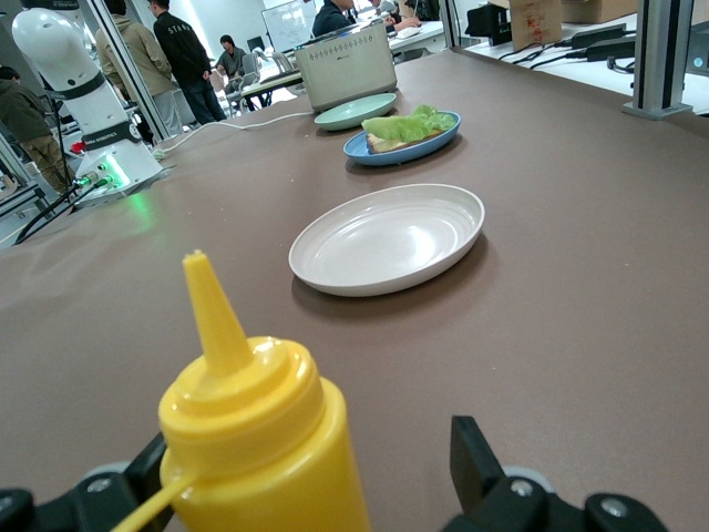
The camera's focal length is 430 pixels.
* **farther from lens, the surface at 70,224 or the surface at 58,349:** The surface at 70,224
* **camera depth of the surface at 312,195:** 25.6 inches
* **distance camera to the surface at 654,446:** 8.1 inches
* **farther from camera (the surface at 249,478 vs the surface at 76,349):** The surface at 76,349
